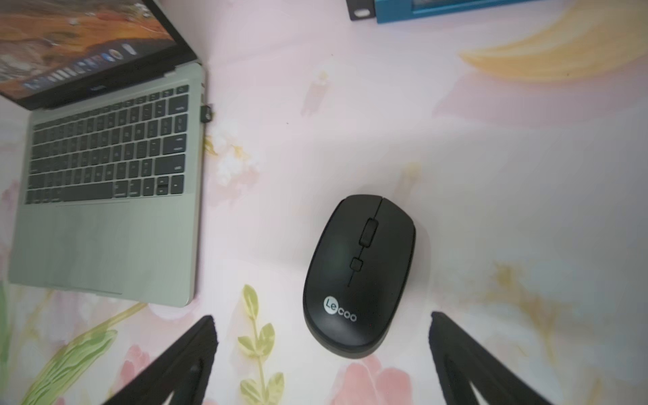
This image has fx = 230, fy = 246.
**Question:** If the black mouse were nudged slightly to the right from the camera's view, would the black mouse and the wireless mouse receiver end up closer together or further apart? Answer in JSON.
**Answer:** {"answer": "further apart"}

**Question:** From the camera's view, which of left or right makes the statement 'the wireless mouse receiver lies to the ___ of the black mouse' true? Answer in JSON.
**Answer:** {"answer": "left"}

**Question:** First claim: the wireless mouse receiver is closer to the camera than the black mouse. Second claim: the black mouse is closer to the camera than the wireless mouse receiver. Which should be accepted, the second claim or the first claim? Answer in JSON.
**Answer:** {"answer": "the second claim"}

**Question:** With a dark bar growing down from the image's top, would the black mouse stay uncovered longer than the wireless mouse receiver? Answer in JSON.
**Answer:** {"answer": "yes"}

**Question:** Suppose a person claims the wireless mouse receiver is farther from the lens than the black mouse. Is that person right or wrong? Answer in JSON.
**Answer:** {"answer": "right"}

